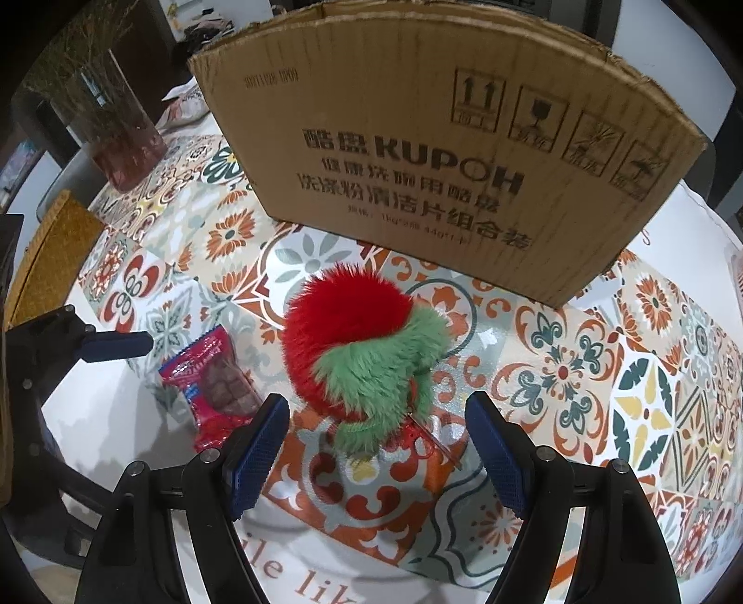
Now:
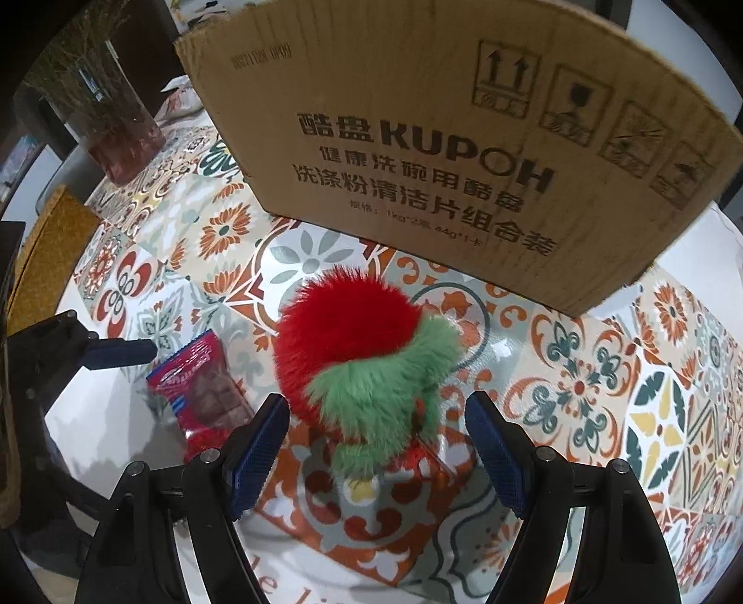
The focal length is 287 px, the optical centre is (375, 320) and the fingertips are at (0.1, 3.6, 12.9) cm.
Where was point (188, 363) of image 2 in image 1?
[198, 355]
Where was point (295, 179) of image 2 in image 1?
[299, 187]
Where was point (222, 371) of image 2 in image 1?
[231, 362]
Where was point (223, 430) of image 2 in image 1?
[233, 415]
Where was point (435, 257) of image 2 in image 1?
[425, 255]
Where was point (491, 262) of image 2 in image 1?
[475, 259]
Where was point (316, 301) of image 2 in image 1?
[320, 293]
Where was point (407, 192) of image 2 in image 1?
[399, 198]
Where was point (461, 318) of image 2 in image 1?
[450, 311]
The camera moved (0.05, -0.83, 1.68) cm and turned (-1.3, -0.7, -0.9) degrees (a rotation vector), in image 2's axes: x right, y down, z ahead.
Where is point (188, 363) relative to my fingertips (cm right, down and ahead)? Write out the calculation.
In image 1: (198, 355)
Lens distortion: too large to triangulate
Depth ≈ 14.0 cm
Right of the camera ≈ -11.0 cm
Down from the camera ≈ 2.5 cm
Offset = (right, down, depth) − fingertips = (-11.0, 2.5, 14.0) − (0.1, 3.6, 12.9) = (-11.1, -1.1, 1.1) cm
Would closing now pinch that exact spot? no
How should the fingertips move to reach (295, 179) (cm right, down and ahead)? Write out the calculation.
In image 1: (299, 187)
Lens distortion: too large to triangulate
Depth ≈ 14.4 cm
Right of the camera ≈ -4.6 cm
Down from the camera ≈ -8.0 cm
Offset = (right, down, depth) − fingertips = (-4.6, -8.0, 14.4) − (0.1, 3.6, 12.9) = (-4.7, -11.6, 1.5) cm
Would closing now pinch that exact spot? no
